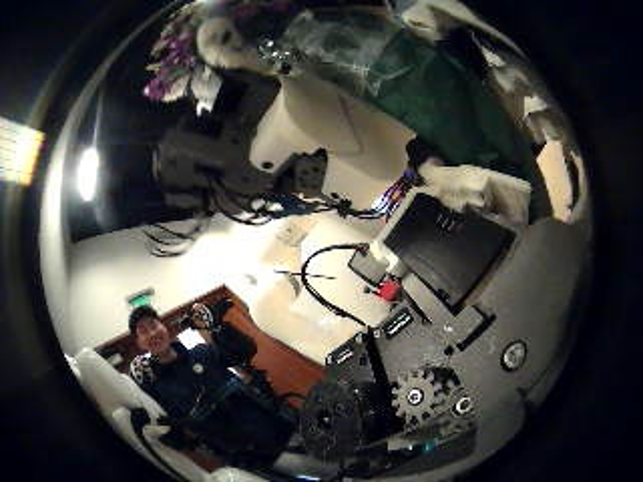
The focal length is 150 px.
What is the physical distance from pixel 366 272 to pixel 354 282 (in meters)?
0.344

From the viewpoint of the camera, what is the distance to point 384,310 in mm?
1986

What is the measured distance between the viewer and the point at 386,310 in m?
1.989

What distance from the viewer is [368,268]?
1916 millimetres

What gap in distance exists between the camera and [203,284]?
161.2 cm

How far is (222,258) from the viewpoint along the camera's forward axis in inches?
79.31

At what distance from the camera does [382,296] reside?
1.580m

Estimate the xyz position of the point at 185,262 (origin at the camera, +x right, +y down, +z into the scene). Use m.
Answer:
(-1.840, 0.347, 1.692)

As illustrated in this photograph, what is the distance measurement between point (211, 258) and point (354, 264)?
6.720 feet

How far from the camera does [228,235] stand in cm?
231.3

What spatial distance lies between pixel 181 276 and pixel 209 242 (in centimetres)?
74.6

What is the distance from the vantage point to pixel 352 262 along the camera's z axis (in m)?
2.008

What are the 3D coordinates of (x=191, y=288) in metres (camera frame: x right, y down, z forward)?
(-1.548, 0.628, 1.481)

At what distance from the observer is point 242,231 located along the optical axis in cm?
242.1

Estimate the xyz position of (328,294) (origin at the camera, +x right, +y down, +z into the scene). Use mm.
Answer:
(154, 786, 2025)
